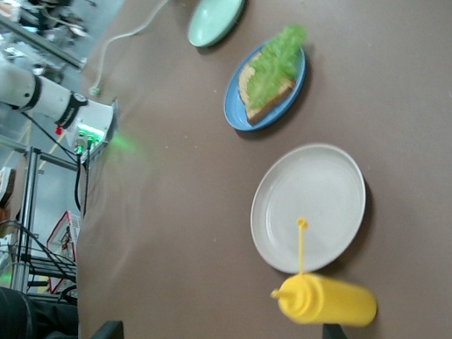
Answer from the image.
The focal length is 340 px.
Query: To aim at the white plate at (314, 183), where should the TCP go, across and up or down? Tell me briefly.
Result: About 116 mm right and 54 mm up.
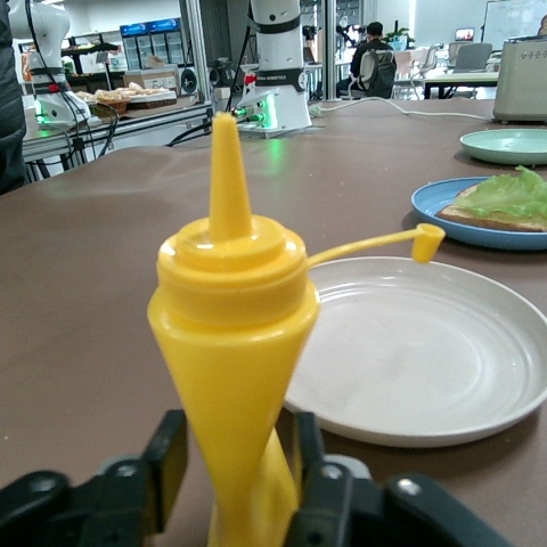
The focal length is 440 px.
Query: To aim at the lettuce leaf at (523, 196), where should the TCP go, across and up or down? Tell me briefly.
Result: About 276 mm right and 107 mm up.
